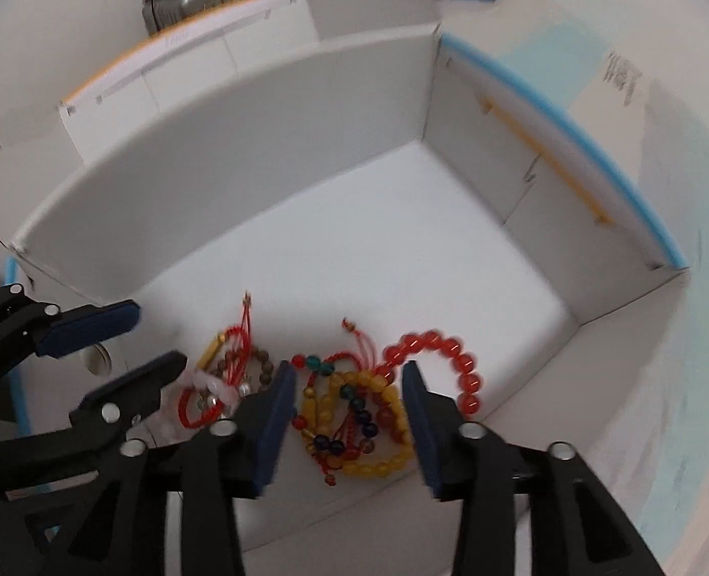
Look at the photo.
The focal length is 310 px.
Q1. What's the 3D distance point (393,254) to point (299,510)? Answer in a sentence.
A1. It's about 18.9 cm.

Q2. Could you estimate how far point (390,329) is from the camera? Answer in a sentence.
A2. The depth is 20.3 cm.

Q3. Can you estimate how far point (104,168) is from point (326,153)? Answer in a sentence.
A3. I get 16.4 cm.

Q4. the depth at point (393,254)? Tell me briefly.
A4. Maybe 22.4 cm.

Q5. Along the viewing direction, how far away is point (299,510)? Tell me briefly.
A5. Roughly 15.9 cm from the viewpoint.

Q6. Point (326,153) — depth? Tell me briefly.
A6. Close to 22.9 cm.

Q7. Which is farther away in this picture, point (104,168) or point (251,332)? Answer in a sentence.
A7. I think point (251,332).

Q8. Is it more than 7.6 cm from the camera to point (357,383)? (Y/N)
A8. Y

